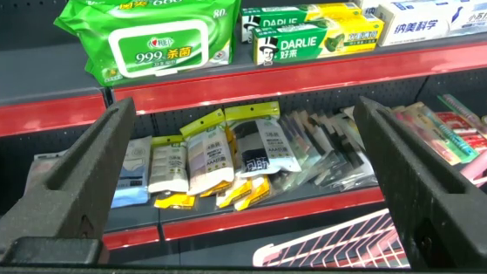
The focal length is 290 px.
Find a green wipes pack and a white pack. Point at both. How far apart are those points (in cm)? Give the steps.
Green wipes pack: pixel (153, 32), depth ~ 34.4 cm
White pack: pixel (168, 174), depth ~ 81.1 cm
Offset in the image plane ~ 27.3 cm
Depth offset = 81.1 - 34.4 = 46.7 cm
Total distance = sqrt(offset in the image plane**2 + depth offset**2) = sqrt(27.3**2 + 46.7**2) = 54.1 cm
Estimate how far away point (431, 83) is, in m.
1.027
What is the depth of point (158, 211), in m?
0.789
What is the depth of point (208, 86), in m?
0.421
